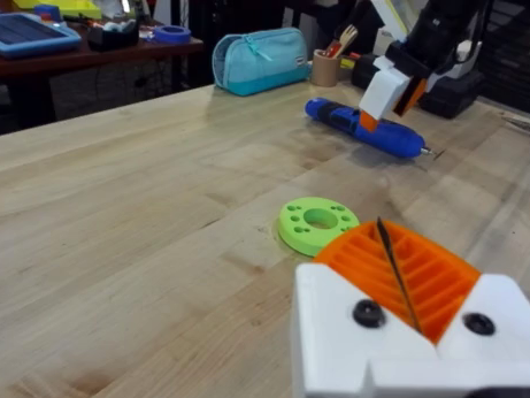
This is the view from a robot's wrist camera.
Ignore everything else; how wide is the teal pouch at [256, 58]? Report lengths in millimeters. approximately 99 mm
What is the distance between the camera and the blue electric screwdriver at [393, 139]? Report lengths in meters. approximately 0.61 m
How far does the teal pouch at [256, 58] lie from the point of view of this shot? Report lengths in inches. approximately 29 in
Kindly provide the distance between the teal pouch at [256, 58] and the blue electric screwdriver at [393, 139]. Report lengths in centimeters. approximately 29 cm
